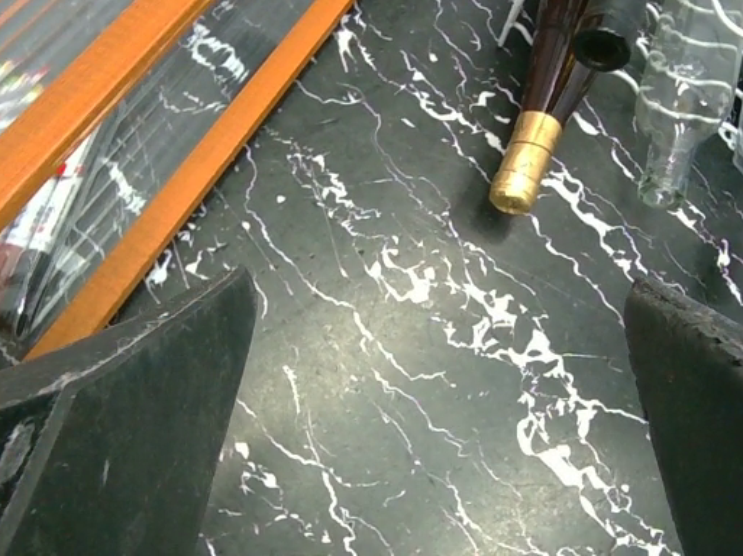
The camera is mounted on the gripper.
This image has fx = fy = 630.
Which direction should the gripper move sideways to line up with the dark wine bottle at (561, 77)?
right
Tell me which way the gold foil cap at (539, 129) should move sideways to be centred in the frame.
left
